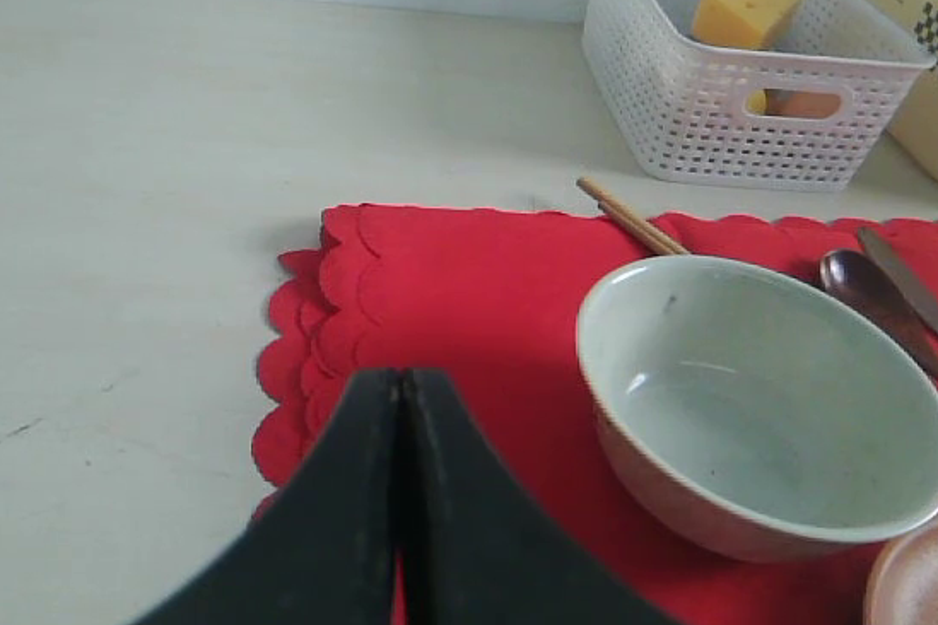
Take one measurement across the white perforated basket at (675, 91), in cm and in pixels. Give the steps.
Real size ≈ 22.1 cm
Opposite edges: (583, 45), (917, 74)
Size in the image = √((917 − 583)² + (74 − 45)²) = 335 px
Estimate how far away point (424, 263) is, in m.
0.401
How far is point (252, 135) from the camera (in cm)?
49.3
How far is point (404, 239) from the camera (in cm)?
41.2
